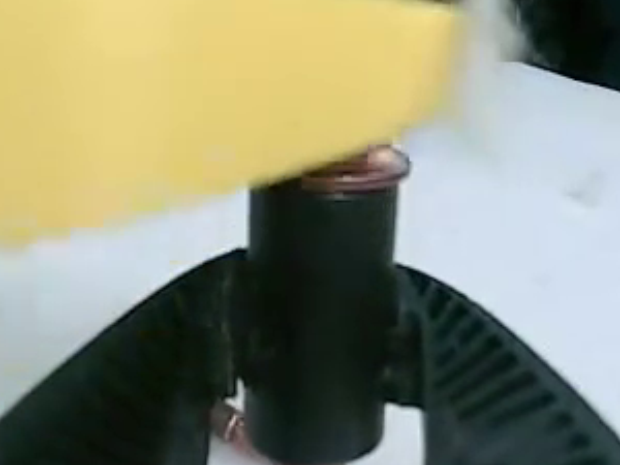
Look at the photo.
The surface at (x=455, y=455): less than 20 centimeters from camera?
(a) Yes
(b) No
(a)

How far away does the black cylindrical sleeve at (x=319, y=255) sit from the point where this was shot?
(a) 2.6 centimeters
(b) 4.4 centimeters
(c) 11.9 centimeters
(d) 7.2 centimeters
(c)

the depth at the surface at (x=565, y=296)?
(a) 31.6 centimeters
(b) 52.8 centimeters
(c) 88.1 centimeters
(a)

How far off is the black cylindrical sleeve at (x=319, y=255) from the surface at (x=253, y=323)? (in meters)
0.014 meters

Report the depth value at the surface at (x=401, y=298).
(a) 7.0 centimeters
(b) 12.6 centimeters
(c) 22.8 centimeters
(b)

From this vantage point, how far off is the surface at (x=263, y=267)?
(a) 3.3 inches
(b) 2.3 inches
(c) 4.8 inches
(c)

